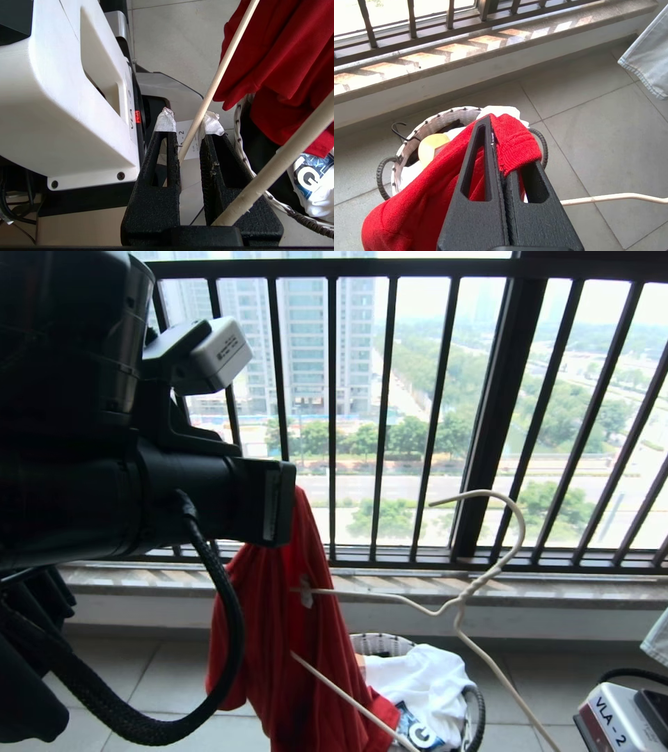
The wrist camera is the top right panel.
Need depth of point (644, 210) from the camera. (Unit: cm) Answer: Approximately 112.5cm.
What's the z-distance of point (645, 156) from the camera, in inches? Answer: 49.6in or so.
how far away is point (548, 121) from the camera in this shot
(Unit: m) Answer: The depth is 1.225m.
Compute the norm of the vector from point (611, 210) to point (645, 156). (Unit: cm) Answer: 34.2cm
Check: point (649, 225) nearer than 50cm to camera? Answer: No.
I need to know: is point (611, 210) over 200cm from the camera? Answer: No.
